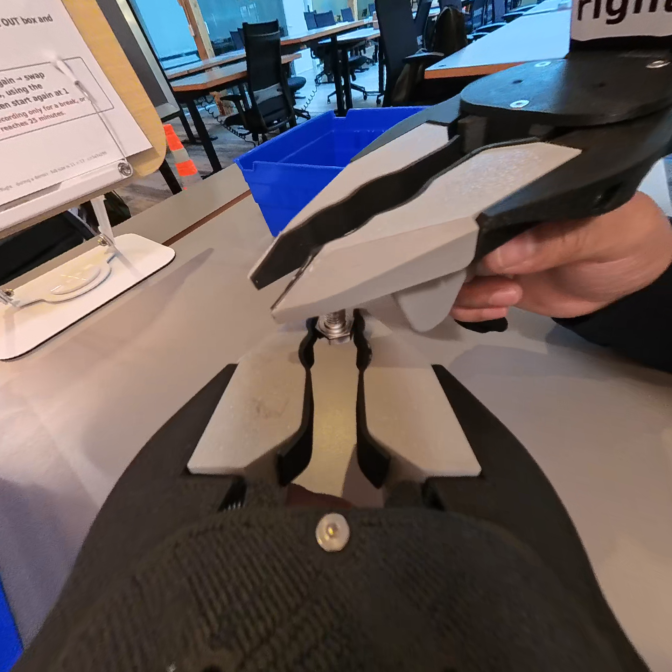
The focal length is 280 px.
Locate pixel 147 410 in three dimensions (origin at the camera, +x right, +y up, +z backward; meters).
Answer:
(-0.159, -0.063, -0.238)

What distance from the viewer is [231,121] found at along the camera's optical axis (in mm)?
2593

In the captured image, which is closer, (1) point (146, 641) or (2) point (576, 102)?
(1) point (146, 641)

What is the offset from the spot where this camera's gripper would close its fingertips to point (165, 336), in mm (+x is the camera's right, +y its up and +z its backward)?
(-179, -15, -143)

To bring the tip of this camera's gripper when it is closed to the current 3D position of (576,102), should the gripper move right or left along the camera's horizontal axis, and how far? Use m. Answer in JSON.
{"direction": "right", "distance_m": 0.079}

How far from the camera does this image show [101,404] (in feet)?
0.812

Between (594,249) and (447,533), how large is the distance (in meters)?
0.119

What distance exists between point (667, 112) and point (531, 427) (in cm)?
16.7

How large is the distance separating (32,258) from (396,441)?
1826 mm

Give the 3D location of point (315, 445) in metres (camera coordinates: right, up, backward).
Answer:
(-0.014, -0.077, -0.199)

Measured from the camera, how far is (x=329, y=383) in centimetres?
23.1

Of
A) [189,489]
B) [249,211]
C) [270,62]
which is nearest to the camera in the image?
[189,489]

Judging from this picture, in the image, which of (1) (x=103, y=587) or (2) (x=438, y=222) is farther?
(2) (x=438, y=222)

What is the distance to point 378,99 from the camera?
4117 mm

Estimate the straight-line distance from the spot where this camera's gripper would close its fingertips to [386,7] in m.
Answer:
2.484

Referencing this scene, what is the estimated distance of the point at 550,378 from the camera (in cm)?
20.7

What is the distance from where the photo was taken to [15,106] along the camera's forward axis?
242mm

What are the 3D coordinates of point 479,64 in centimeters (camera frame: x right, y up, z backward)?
(61.2, 115.8, -120.4)

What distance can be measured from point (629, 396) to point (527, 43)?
2.032 meters

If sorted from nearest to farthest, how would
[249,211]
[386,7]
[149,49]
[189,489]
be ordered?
[189,489], [249,211], [149,49], [386,7]

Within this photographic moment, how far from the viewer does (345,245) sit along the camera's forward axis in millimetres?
83

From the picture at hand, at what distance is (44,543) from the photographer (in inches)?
7.11

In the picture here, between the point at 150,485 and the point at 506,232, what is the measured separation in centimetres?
11.2

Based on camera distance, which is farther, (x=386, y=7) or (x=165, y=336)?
(x=386, y=7)

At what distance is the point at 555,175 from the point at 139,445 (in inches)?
11.17

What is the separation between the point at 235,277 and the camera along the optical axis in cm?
35.0

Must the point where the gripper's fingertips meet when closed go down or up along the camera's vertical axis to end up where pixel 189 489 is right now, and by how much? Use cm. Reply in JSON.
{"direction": "down", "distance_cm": 4.7}
